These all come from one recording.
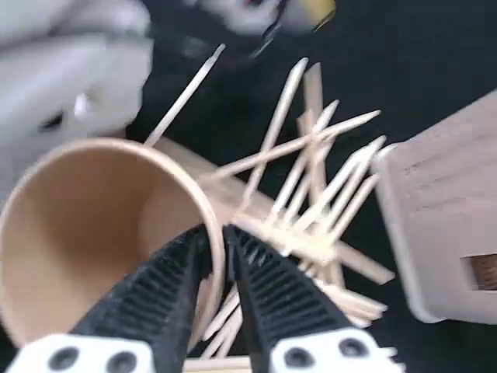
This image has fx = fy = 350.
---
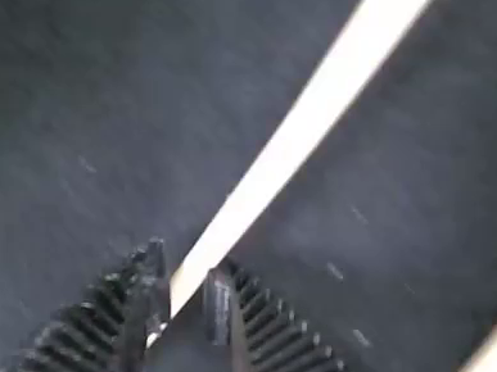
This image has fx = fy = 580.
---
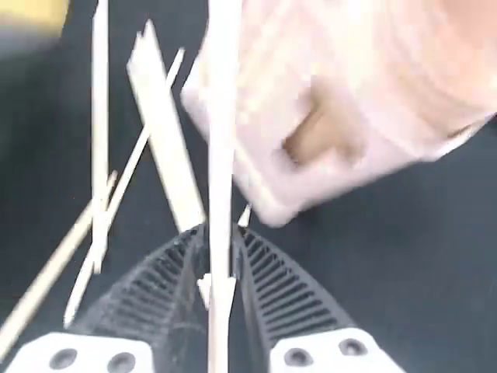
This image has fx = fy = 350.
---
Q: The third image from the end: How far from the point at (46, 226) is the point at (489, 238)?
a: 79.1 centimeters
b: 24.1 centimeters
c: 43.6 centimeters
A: b
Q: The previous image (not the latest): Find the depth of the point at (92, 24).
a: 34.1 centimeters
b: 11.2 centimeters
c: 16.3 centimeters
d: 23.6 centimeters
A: b
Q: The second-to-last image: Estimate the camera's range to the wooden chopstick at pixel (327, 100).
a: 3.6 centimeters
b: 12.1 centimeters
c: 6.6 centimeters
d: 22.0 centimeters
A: b
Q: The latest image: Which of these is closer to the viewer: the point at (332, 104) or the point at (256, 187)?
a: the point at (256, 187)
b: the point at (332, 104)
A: b
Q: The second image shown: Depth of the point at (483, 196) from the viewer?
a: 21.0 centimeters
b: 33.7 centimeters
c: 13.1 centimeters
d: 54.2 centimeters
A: c
